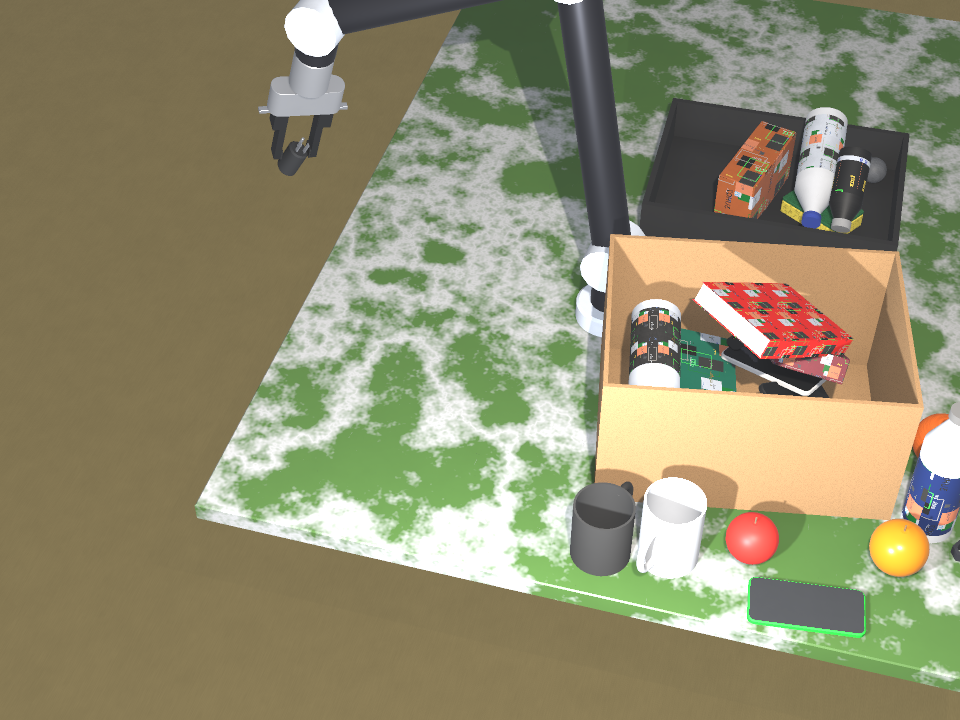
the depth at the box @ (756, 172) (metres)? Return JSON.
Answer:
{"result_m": 2.44}
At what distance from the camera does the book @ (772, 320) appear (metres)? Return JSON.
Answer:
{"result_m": 1.98}
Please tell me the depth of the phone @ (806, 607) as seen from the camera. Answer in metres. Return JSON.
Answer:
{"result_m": 1.94}
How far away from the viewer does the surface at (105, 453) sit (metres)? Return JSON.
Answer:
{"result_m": 2.95}
